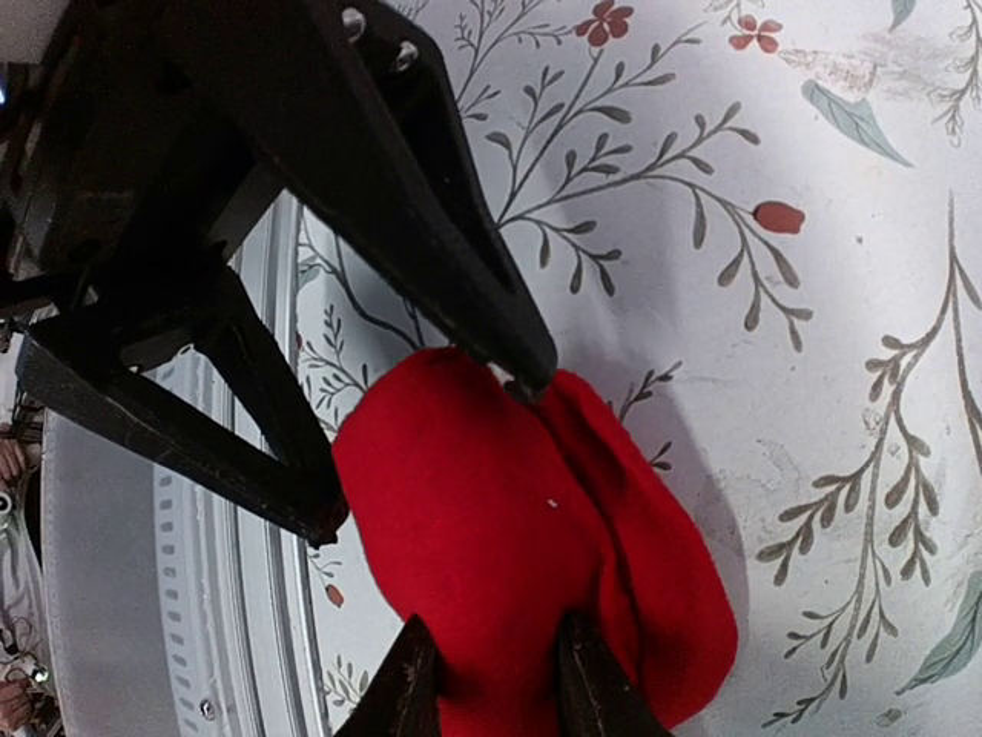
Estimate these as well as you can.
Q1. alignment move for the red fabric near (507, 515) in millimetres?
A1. Right 1 mm / up 32 mm

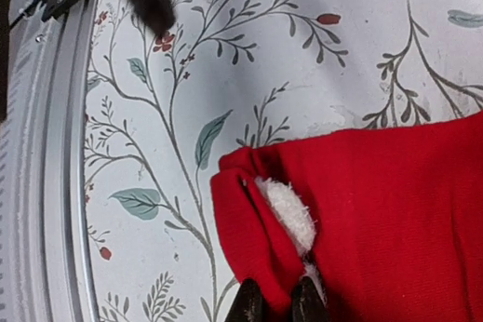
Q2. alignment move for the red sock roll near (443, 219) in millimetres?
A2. Right 49 mm / up 27 mm

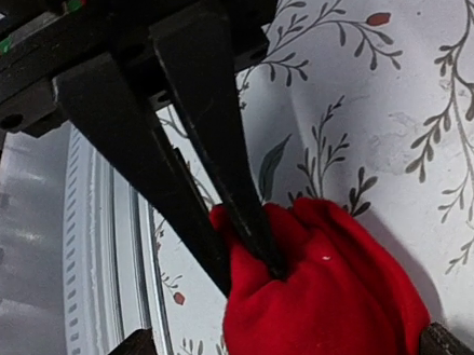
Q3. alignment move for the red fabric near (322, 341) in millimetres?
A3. Right 8 mm / up 13 mm

